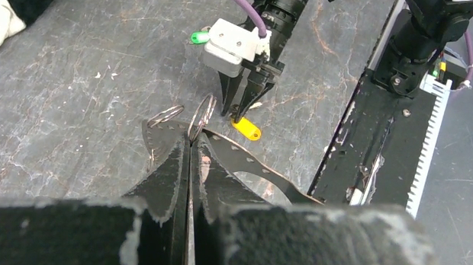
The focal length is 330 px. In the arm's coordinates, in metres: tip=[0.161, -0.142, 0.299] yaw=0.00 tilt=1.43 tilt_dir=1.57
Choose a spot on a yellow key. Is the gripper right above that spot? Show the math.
Yellow key: pixel (247, 129)
Where the gripper would land: (186, 237)
Error right in the picture ≈ 0.087 m
Error up in the picture ≈ 0.146 m
Picture right, in the arm's axes = (cos(yaw), sin(yaw)) = (cos(0.00), sin(0.00)) = (1.000, 0.000)
Picture up, in the arm's axes = (-sin(yaw), cos(yaw)) = (0.000, 1.000)
Move = error right × picture right + error up × picture up = 0.087 × (1.000, 0.000) + 0.146 × (0.000, 1.000) = (0.087, 0.146) m
Goal = tip + move = (0.161, -0.142) + (0.087, 0.146) = (0.248, 0.004) m
Length of the move = √(0.087² + 0.146²) = 0.170 m
Lined up (within 0.02 m)? 0.170 ≥ 0.02, so no
